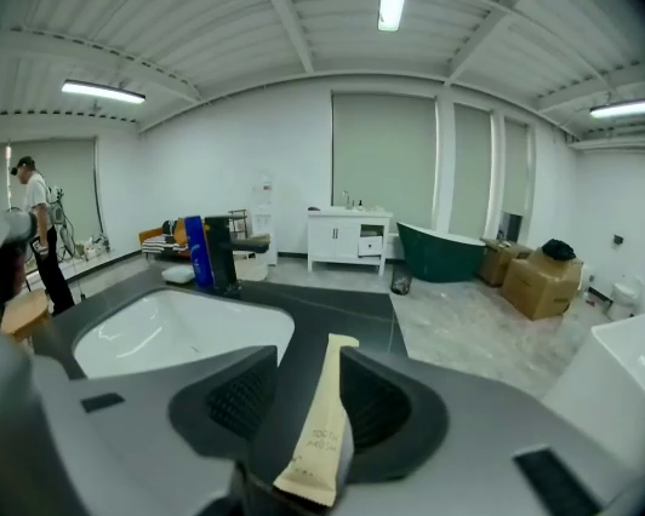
camera-nearest of the surface at (300, 380) and the surface at (229, 340) ... The surface at (300, 380).
straight-line distance the surface at (363, 256) to the surface at (295, 86) ... 2.77 metres.
the surface at (464, 185) camera depth ... 2.36 metres.
